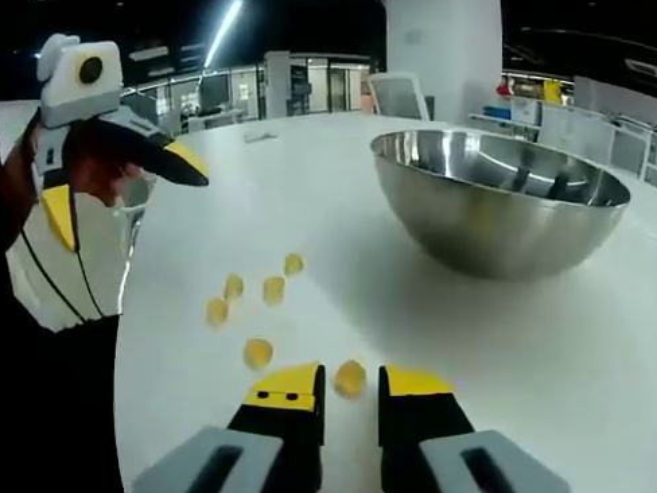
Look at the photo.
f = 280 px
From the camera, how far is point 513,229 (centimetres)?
About 10.8 centimetres.
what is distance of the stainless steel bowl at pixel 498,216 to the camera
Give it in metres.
Estimated at 0.108 metres.
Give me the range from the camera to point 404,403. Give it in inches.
3.1 inches from the camera.
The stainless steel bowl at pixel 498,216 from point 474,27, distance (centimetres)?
About 349.1 centimetres.
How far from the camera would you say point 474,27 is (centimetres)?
Point 474,27 sits about 213.9 centimetres away.
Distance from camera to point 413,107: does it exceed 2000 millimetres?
No
